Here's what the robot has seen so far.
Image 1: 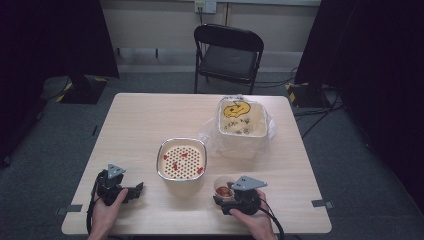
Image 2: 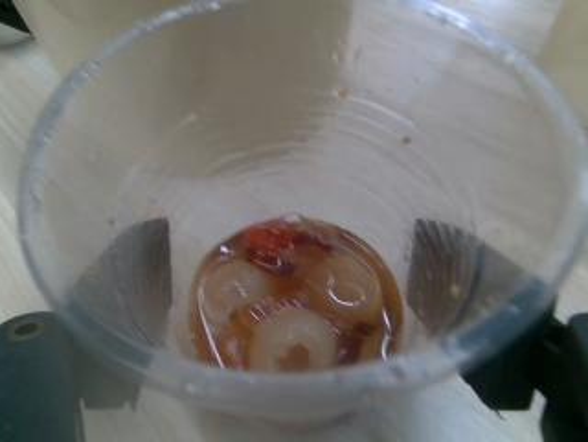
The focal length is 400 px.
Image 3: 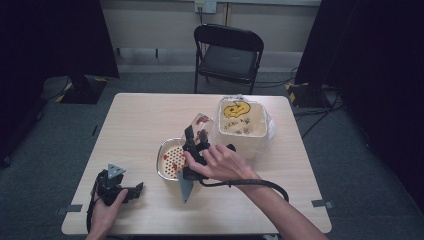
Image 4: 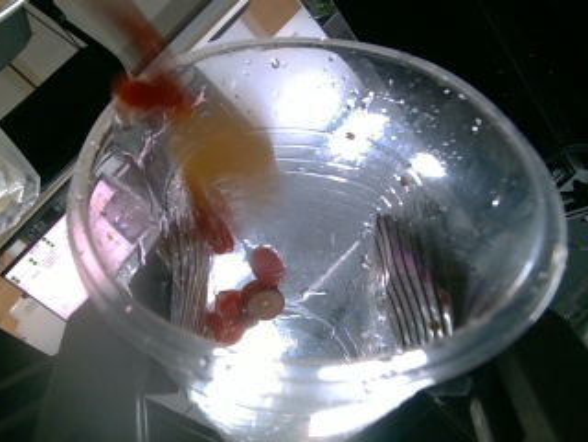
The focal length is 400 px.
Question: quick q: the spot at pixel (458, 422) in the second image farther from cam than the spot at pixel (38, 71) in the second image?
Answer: Nope.

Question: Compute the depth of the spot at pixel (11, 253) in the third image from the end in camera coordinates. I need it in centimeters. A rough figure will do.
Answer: About 15 centimeters.

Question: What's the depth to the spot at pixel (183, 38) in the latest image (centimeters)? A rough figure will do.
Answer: The depth is 142 centimeters.

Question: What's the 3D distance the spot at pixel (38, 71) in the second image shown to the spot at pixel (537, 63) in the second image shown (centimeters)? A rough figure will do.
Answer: 27 centimeters

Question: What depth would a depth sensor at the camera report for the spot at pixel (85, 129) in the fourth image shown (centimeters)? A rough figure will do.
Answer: Estimated at 85 centimeters.

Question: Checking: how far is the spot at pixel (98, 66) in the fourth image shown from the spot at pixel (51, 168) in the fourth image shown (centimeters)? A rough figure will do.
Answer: It comes to 27 centimeters.

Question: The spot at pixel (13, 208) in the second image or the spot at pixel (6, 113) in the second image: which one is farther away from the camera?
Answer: It's the spot at pixel (6, 113) in the second image.

